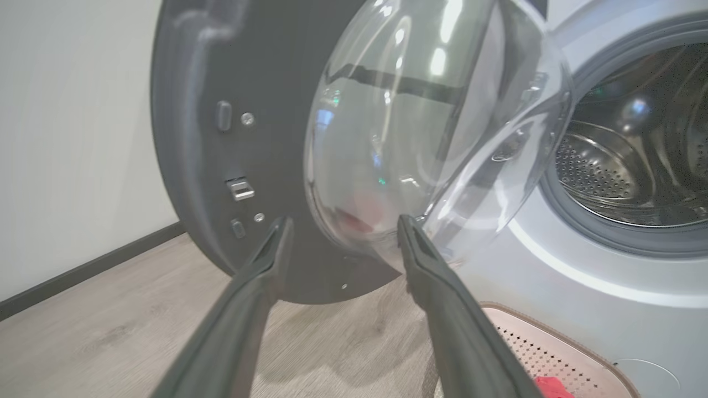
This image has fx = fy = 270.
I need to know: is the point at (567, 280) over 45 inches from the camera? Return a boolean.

false

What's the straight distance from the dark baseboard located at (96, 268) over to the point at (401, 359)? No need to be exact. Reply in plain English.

It comes to 34 inches.

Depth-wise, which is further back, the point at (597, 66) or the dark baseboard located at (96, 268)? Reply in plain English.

The dark baseboard located at (96, 268) is more distant.

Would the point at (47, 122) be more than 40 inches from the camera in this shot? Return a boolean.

false

